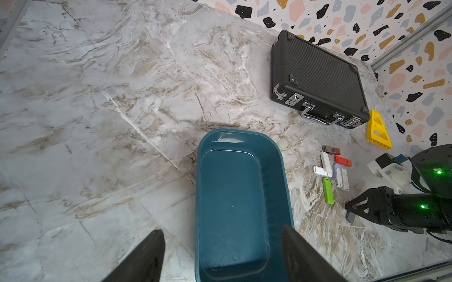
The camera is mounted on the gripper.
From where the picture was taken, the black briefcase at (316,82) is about 42 centimeters away.
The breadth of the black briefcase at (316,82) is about 31 centimeters.
